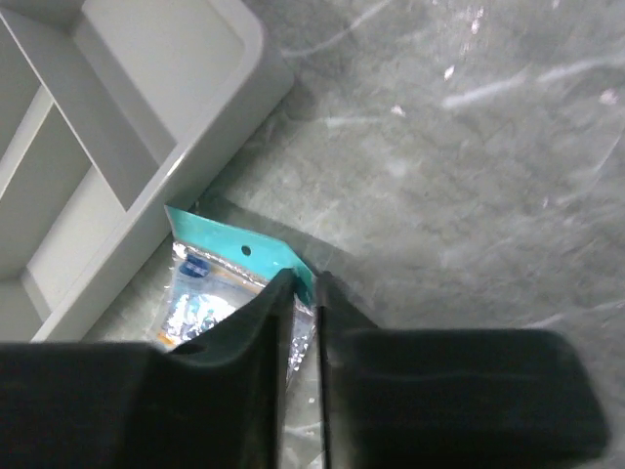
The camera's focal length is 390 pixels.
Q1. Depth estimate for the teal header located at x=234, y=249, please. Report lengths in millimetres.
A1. 159 mm

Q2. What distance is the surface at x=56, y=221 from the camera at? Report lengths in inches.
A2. 8.9 in

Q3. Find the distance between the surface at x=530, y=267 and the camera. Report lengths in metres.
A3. 0.123 m

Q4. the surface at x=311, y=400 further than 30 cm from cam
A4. no

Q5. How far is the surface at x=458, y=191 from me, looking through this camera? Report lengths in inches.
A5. 5.1 in

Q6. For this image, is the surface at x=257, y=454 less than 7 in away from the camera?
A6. yes

